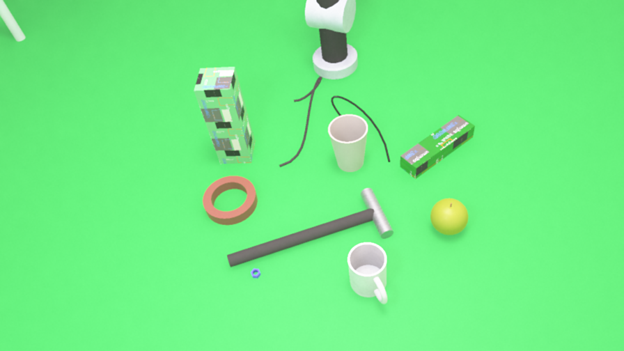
How far away does the hammer located at (320, 231) sit from the point where this was shot, in cm?
105.1 cm
Is the spot at pixel (68, 260) in excess of 48 cm from the lens?
yes
Camera-to-box located at (225, 114) range, in cm?
109.9 cm
Find the distance between the spot at pixel (449, 131) and the camera. Measure in cm.
116.0 cm
What distance is there between the spot at pixel (462, 129) and the hammer located at (320, 231), in cm?
38.5 cm
depth check: the spot at pixel (341, 224) beyond the spot at pixel (295, 129)?
no
